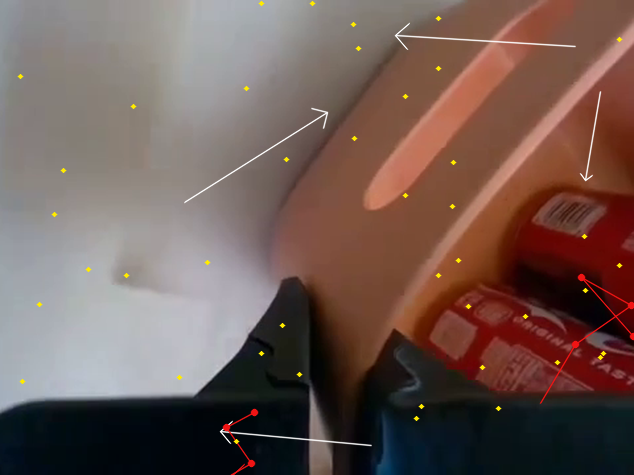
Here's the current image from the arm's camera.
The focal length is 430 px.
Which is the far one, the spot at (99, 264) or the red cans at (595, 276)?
The red cans at (595, 276)
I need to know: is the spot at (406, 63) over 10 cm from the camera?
Yes
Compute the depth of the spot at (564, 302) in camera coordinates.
Approximately 20.2 cm
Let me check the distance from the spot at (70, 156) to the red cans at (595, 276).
Approximately 20.2 cm
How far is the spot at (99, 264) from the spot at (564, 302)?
Approximately 19.7 cm
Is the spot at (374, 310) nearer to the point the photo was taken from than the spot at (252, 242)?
Yes
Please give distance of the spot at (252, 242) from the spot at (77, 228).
Approximately 6.3 cm
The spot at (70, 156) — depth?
Approximately 13.0 cm
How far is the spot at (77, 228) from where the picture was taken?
Approximately 13.8 cm
